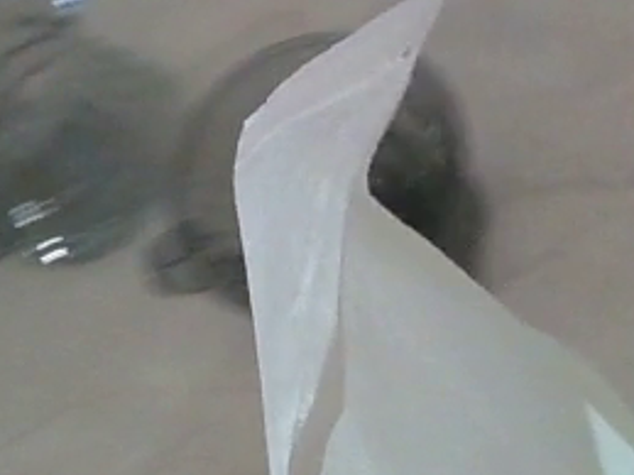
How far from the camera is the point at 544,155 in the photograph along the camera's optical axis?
388 millimetres

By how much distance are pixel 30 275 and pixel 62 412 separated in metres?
0.071

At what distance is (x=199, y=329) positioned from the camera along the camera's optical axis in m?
0.410

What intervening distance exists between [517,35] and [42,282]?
24.1 centimetres

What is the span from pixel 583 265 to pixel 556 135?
0.184 feet

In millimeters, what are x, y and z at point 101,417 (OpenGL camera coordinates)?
(-92, -77, -410)

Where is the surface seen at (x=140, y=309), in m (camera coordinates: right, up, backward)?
(-0.078, -0.032, -0.423)

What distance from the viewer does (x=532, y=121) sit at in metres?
0.395

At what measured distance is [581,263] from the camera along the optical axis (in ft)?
1.207

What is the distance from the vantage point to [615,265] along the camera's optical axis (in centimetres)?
36.4

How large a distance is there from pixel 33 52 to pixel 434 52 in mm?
172

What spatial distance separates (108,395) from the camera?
412 mm

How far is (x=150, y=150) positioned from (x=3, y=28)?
9.0 centimetres

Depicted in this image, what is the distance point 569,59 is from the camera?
1.309 ft

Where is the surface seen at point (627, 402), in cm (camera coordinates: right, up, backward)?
(10.9, -5.8, -34.5)

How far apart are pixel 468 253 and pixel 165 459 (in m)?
0.149

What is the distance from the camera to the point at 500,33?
414mm

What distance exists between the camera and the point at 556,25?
1.334 feet
